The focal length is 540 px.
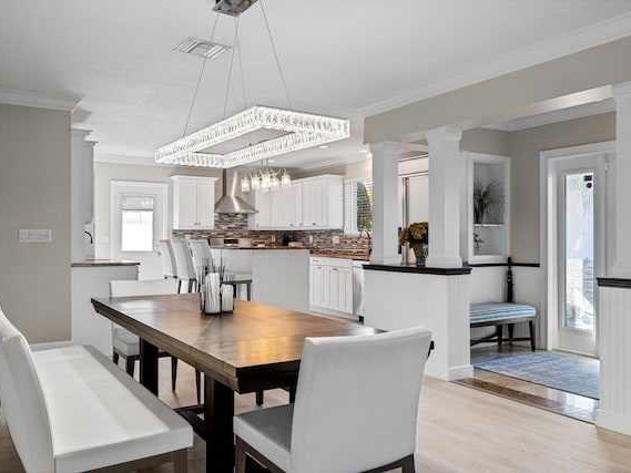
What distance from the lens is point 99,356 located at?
9.86 feet

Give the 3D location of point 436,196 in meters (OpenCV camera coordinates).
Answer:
(1.02, -0.34, 4.57)

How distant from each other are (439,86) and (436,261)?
145cm

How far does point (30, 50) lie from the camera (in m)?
3.80

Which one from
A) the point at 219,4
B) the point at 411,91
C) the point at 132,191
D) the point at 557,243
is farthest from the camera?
the point at 132,191

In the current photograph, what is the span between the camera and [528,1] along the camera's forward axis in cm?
294

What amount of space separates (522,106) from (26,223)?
4375 millimetres

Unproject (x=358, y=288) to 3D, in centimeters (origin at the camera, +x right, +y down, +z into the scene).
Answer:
(59, 71, 744)

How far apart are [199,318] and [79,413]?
2.75 ft

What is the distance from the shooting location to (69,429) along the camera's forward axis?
1.93m

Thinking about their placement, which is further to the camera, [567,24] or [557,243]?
[557,243]

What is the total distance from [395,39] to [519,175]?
119 inches

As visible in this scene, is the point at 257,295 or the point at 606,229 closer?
the point at 606,229

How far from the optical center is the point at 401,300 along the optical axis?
487 cm

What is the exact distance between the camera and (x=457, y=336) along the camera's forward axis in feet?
14.7

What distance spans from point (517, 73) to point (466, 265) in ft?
7.65

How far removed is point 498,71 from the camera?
12.9ft

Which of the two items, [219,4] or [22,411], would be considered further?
[219,4]

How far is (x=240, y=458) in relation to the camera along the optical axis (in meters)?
2.10

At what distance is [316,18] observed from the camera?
3.19 m

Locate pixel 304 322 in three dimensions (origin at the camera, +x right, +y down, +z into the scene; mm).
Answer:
(-56, 435, 2737)

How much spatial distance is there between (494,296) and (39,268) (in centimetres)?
461

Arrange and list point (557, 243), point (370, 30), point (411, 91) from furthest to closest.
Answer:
point (557, 243) > point (411, 91) > point (370, 30)
